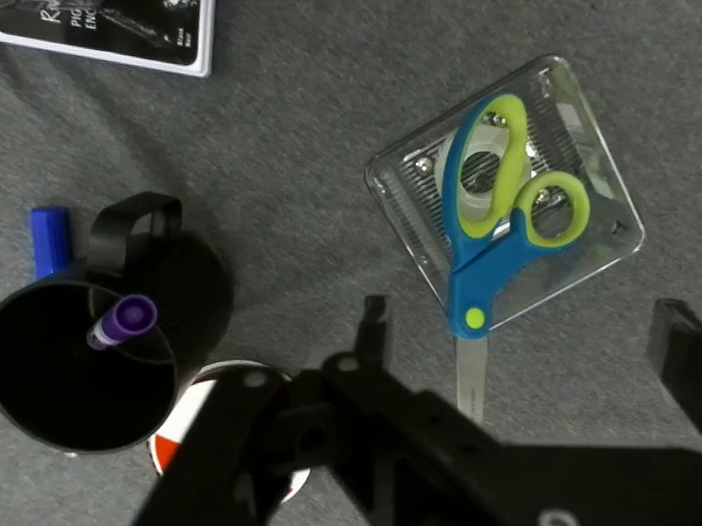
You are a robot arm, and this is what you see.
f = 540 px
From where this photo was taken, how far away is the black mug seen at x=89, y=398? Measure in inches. 10.3 inches.
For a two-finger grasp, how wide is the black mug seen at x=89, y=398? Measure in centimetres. 8.1 centimetres.
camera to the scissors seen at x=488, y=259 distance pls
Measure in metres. 0.253 metres.
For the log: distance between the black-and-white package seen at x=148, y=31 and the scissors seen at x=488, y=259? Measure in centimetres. 20.5 centimetres.
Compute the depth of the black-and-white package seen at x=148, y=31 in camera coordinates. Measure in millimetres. 272 millimetres.
